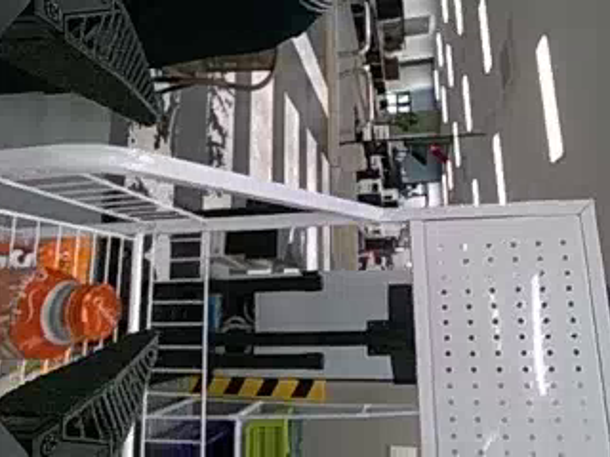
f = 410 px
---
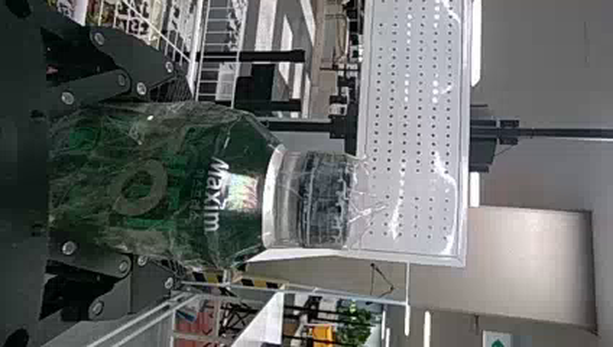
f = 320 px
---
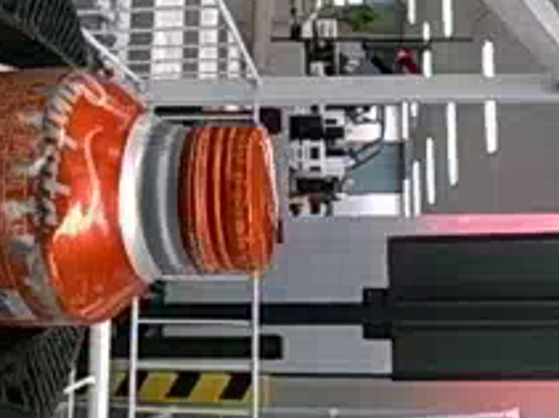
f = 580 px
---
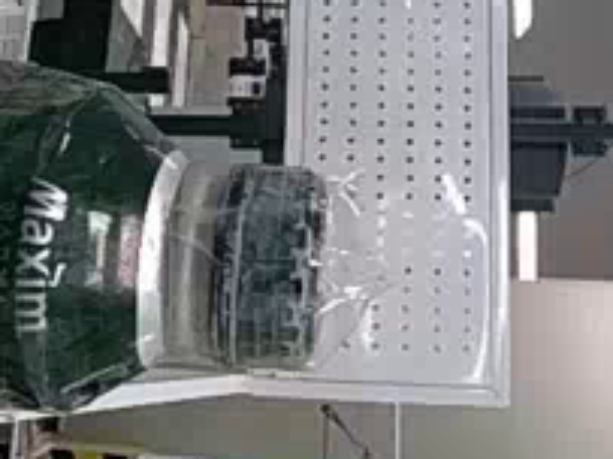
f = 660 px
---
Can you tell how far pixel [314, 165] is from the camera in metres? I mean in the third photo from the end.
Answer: 0.10 m
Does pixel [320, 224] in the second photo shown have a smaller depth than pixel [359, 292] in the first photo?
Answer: Yes
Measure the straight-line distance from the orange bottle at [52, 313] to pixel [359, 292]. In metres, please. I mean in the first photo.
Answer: 1.92 m
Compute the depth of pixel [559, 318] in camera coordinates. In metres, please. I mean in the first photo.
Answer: 0.41 m
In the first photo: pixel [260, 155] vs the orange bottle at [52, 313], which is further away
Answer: Pixel [260, 155]
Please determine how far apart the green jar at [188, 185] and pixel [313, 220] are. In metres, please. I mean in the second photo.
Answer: 0.04 m
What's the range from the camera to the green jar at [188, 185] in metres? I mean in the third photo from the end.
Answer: 0.10 m
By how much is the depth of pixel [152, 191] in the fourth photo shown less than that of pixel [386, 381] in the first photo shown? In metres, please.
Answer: 1.89 m
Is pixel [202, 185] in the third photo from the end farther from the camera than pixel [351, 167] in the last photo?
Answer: No
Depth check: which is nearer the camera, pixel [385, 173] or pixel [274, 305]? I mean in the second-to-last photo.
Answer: Pixel [274, 305]
